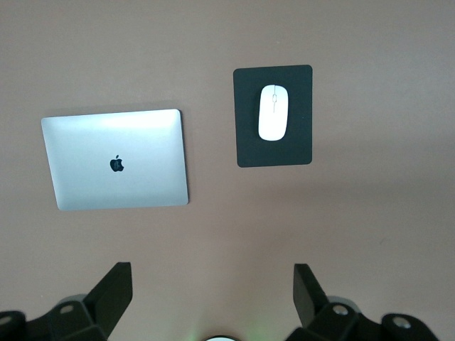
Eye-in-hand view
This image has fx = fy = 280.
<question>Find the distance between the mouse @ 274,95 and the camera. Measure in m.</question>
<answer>0.557m</answer>
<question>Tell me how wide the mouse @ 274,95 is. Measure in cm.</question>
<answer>5.7cm</answer>
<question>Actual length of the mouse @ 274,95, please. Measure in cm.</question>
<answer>11.4cm</answer>
